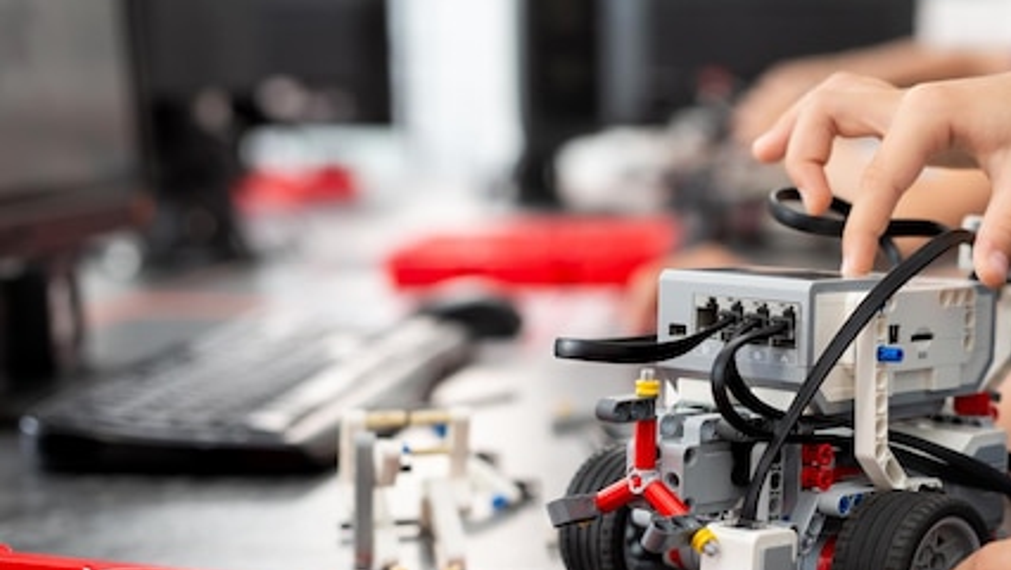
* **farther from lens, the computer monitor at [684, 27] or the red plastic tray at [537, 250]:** The computer monitor.
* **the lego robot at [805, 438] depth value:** 88 centimeters.
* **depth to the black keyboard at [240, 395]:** 129 centimeters.
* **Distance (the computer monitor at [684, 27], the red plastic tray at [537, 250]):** 77 centimeters.
